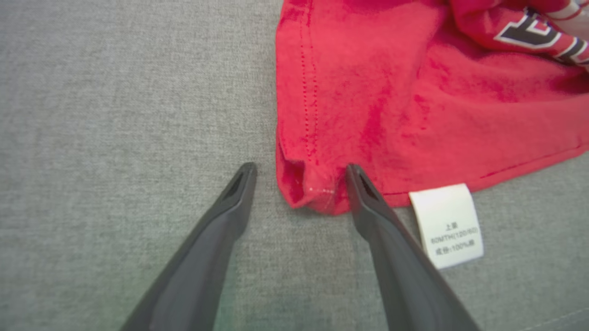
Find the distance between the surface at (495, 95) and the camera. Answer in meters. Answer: 0.130 m.
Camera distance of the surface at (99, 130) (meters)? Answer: 0.092 m.
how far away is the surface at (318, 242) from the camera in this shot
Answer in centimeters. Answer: 9.4 cm.
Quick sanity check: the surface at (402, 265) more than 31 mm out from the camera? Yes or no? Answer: Yes.
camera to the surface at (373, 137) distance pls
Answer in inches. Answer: 4.3 in.
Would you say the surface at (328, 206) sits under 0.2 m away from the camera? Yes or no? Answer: Yes.
